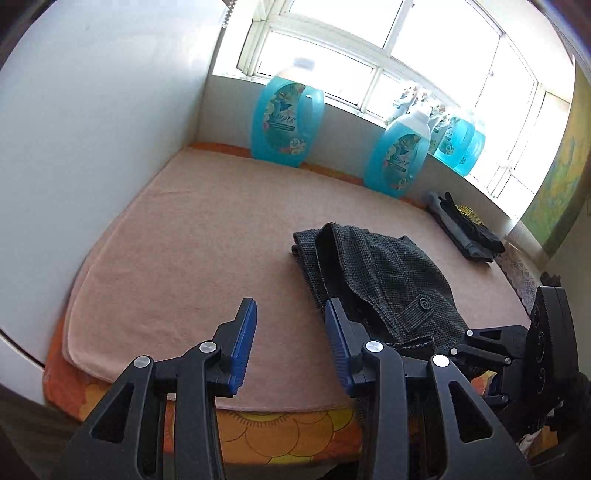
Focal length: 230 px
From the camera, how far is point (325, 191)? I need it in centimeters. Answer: 48.7 centimeters.
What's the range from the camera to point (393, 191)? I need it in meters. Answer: 0.614 meters.
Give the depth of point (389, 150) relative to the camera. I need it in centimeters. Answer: 53.7 centimeters.
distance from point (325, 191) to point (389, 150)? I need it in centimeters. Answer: 24.1 centimeters.
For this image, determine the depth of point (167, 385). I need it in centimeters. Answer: 6.2 centimeters.
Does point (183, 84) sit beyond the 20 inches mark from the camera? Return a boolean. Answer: False
